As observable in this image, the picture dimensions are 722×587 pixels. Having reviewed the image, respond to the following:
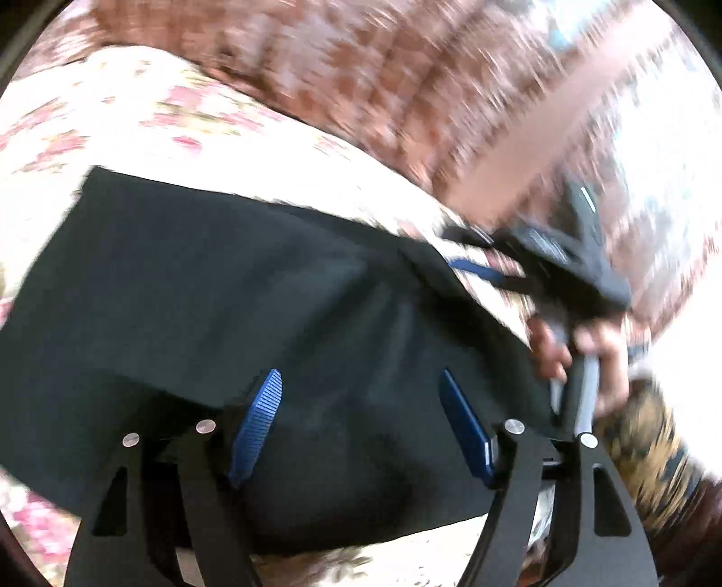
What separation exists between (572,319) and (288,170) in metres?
0.305

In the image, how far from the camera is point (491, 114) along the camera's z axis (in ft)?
1.224

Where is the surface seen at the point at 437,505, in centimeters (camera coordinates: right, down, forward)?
(5.1, 13.6, 14.5)

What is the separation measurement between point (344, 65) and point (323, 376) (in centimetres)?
41.4

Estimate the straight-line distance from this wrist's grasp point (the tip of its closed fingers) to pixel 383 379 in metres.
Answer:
0.047

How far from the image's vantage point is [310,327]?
162 millimetres

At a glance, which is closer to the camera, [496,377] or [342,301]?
[342,301]

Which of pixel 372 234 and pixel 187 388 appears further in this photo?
pixel 372 234

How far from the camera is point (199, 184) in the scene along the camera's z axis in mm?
192

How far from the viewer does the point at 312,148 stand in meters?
0.325

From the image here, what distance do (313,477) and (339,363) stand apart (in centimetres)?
6.8

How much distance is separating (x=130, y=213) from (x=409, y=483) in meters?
0.251

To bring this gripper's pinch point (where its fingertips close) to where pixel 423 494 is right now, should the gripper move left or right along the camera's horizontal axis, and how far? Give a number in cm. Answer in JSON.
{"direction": "right", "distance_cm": 4.1}

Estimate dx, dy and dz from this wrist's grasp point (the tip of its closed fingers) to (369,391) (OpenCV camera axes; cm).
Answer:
(0.5, 1.9, 3.3)

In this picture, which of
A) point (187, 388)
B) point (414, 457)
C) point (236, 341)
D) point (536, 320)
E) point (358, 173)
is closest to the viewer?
point (187, 388)

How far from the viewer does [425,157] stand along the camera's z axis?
420 mm

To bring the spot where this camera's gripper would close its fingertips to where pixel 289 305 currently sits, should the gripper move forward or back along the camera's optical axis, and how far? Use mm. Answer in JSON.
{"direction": "forward", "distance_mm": 31}

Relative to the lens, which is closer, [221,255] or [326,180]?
[221,255]

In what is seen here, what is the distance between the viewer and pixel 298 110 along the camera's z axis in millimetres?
365

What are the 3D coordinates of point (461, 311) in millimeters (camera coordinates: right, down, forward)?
(95, 8, 252)

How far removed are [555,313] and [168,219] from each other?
289 mm

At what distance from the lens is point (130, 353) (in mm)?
96

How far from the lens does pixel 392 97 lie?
35.0cm

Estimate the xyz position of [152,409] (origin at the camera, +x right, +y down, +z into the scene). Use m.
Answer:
(-0.094, 0.048, 0.092)

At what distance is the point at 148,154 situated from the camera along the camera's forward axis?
17.3cm

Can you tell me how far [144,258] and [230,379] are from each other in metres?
0.090

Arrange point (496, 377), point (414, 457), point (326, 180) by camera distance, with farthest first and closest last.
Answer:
1. point (326, 180)
2. point (496, 377)
3. point (414, 457)
